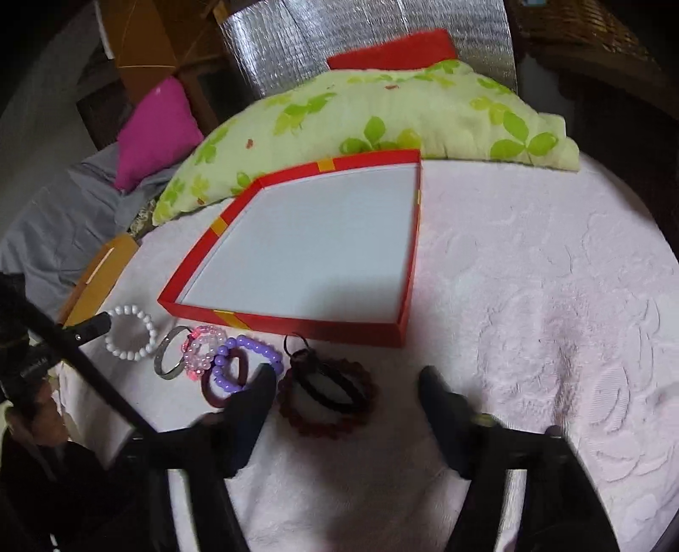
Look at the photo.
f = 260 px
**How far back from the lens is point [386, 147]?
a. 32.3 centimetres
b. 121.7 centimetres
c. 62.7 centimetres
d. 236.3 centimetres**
a

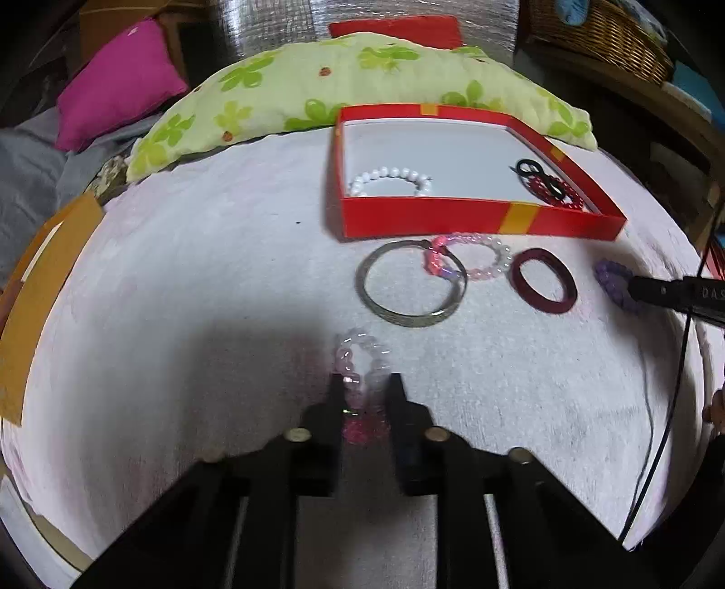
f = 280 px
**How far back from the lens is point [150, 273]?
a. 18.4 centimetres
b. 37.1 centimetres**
a

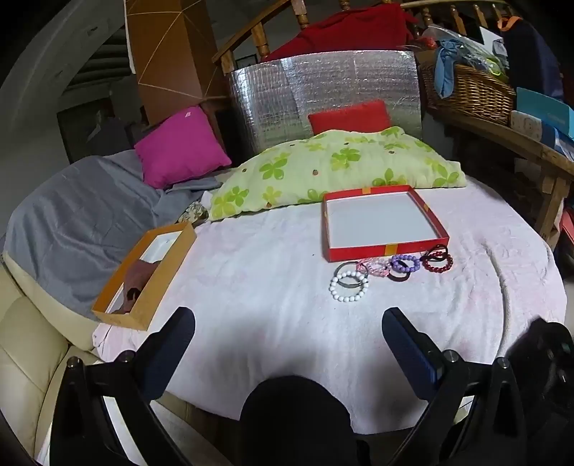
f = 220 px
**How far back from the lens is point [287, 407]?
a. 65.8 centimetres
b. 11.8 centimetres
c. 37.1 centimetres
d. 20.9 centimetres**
d

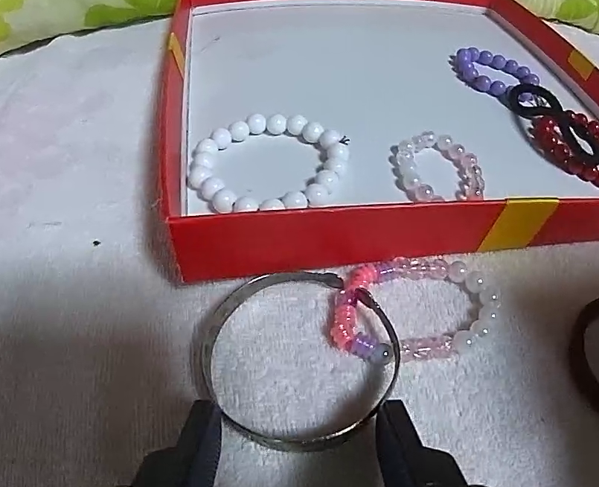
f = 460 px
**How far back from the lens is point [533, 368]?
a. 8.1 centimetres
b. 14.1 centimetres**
b

